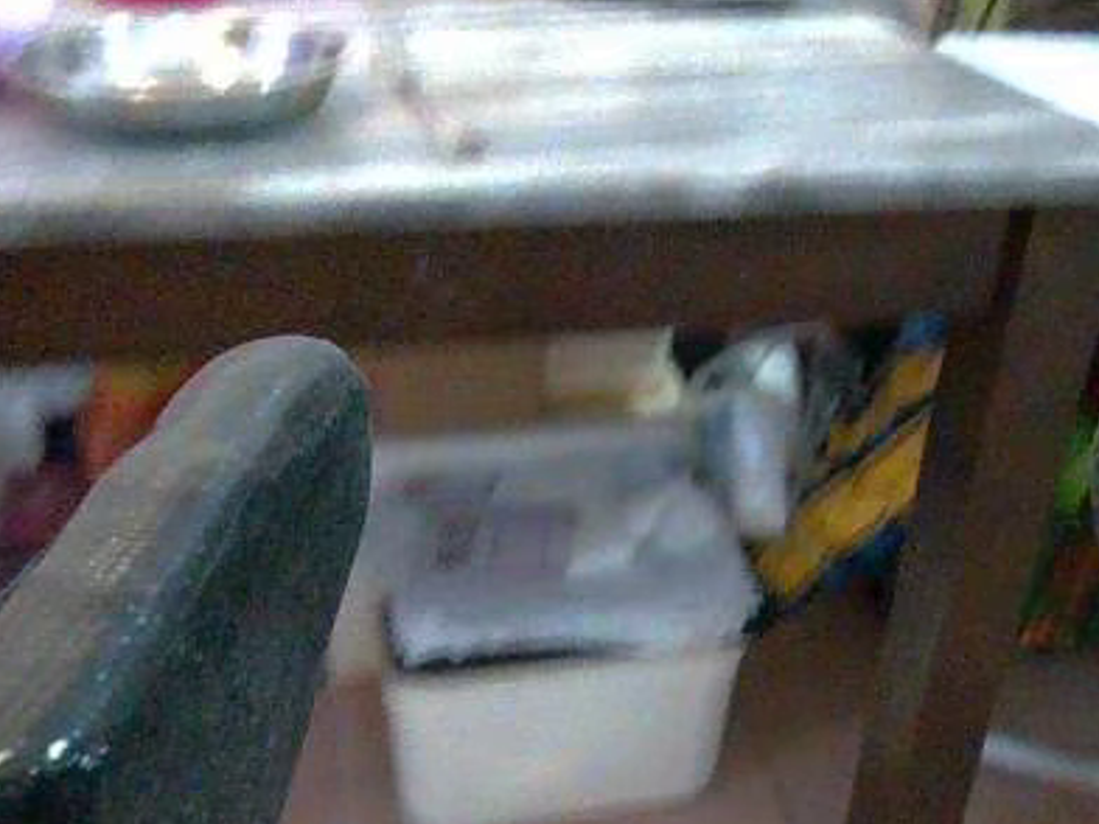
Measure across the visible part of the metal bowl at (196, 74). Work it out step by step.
Physical size ≈ 14.0 cm
Endpoints: (15, 74), (335, 74)
Size in pixels = 335 - 15 = 320 px
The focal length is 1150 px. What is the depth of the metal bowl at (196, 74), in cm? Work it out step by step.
Distance from the camera = focal length * physical size / size in pixels = 1150 * 14.0 / 320 = 50.3 cm
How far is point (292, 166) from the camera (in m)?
0.482
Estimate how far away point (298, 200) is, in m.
0.458
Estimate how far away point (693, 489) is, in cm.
103.1
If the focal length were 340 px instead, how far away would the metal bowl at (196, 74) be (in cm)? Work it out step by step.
Distance from the camera = focal length * physical size / size in pixels = 340 * 14.0 / 320 = 14.9 cm
